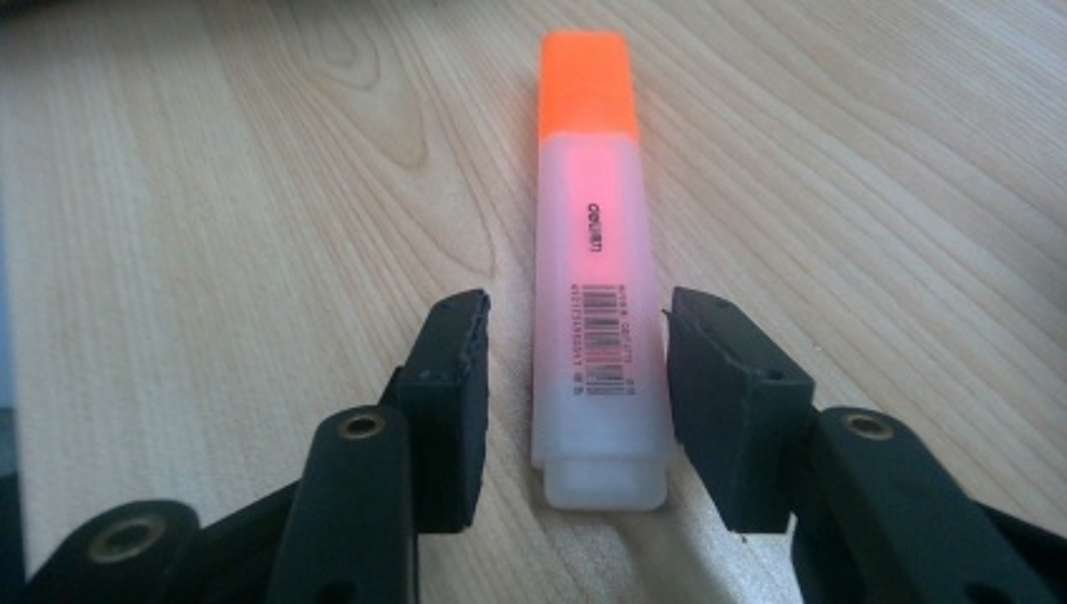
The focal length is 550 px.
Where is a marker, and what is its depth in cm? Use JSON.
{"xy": [602, 406], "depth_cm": 8.5}
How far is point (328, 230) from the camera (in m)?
0.14
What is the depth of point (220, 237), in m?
0.14
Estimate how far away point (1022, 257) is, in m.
0.13
